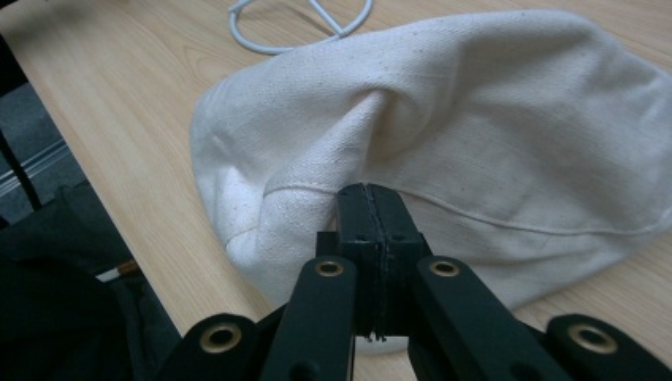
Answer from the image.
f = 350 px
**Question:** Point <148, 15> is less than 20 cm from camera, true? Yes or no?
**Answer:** No

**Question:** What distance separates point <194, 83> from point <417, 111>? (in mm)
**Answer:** 244 mm

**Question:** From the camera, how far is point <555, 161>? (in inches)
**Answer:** 5.8 in

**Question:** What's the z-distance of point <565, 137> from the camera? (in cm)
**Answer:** 14.1 cm

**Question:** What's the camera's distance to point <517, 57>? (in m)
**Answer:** 0.126 m

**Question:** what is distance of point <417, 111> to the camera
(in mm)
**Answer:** 102 mm

